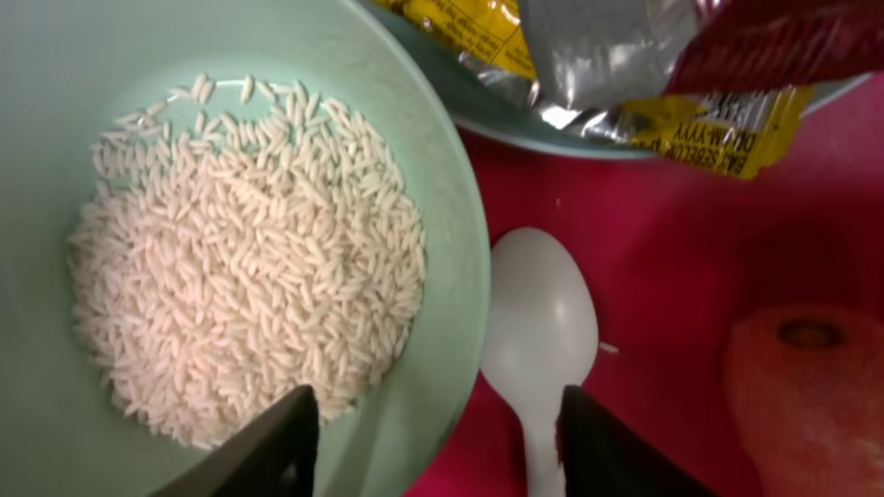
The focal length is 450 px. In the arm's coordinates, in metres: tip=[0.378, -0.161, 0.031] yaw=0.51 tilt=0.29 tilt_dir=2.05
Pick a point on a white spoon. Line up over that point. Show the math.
White spoon: pixel (542, 343)
Where the gripper would land: (437, 408)
Offset right in the picture: about 0.027 m
Offset up in the picture: about 0.004 m
Picture right, in the arm's axes = (cos(yaw), sin(yaw)) = (cos(0.51), sin(0.51)) = (0.873, 0.488)
Picture up, in the arm's axes = (-sin(yaw), cos(yaw)) = (-0.488, 0.873)
Move = offset right * picture right + offset up * picture up = 0.027 * (0.873, 0.488) + 0.004 * (-0.488, 0.873) = (0.022, 0.017) m
Target = tip + move = (0.378, -0.161) + (0.022, 0.017) = (0.400, -0.144) m
Distance to move = sqrt(0.022^2 + 0.017^2) = 0.028 m
Lined up already (within 0.02 m)? 0.028 >= 0.02, so no
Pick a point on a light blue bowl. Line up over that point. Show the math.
Light blue bowl: pixel (97, 54)
Where the gripper would land: (437, 408)
Offset right in the picture: about -0.072 m
Offset up in the picture: about 0.074 m
Picture right, in the arm's axes = (cos(yaw), sin(yaw)) = (cos(0.51), sin(0.51)) = (0.873, 0.488)
Picture up, in the arm's axes = (-sin(yaw), cos(yaw)) = (-0.488, 0.873)
Move = offset right * picture right + offset up * picture up = -0.072 * (0.873, 0.488) + 0.074 * (-0.488, 0.873) = (-0.099, 0.029) m
Target = tip + move = (0.378, -0.161) + (-0.099, 0.029) = (0.279, -0.132) m
Distance to move = sqrt((-0.099)^2 + 0.029^2) = 0.103 m
Lined up already (within 0.02 m)? 0.103 >= 0.02, so no
